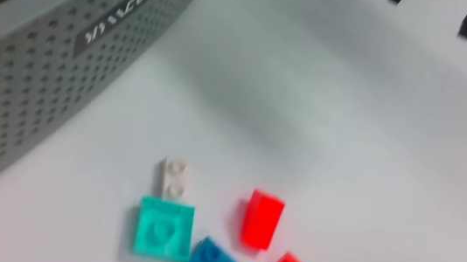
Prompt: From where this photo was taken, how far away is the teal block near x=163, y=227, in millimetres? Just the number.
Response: 308

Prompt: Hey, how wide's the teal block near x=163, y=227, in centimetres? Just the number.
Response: 3

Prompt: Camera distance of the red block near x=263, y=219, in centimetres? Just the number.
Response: 32

